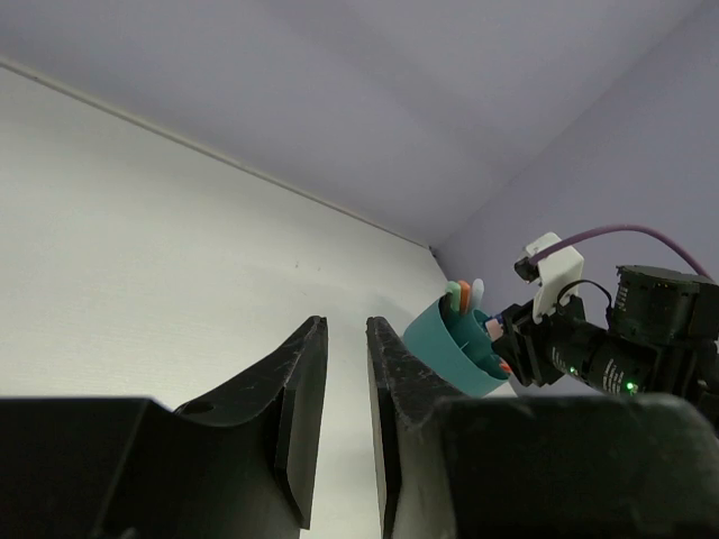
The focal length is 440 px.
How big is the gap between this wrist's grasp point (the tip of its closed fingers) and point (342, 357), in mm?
407

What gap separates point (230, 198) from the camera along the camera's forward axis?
2.021ft

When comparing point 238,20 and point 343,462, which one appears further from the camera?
point 238,20

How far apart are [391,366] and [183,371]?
33.5cm

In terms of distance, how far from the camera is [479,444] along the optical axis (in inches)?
1.25

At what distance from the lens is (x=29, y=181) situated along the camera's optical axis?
406mm

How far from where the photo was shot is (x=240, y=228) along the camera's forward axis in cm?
58.5

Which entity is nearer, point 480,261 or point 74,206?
point 74,206

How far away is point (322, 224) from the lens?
2.478ft

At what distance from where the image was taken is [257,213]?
0.637m

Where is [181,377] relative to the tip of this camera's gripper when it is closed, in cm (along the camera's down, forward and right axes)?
(7.1, 22.6, -15.0)

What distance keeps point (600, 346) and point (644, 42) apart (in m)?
0.745

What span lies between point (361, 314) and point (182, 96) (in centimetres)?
40.0

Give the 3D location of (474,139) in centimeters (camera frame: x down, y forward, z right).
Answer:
(-27.0, 87.0, 22.2)

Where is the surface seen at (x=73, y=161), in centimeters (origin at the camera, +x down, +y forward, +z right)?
(-12.2, 46.0, -30.6)

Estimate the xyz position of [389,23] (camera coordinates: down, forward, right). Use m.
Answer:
(-0.370, 0.638, 0.039)

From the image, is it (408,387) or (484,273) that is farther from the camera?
(484,273)

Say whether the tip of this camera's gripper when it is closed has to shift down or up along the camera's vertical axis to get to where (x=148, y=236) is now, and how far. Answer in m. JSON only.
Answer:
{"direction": "up", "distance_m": 0.058}

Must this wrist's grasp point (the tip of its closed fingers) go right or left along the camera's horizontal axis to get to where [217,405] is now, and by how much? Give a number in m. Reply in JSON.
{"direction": "left", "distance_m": 0.019}

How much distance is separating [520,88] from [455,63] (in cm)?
16.4

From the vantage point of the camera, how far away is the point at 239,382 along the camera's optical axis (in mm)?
89

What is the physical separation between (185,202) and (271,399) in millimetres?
520

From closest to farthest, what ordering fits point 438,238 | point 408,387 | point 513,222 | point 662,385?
point 408,387 < point 662,385 < point 513,222 < point 438,238

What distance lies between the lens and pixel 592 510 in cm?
2.9

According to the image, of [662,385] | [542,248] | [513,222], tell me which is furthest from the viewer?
[513,222]

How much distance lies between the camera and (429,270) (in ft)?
3.149

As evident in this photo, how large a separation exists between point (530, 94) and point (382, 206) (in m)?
0.355
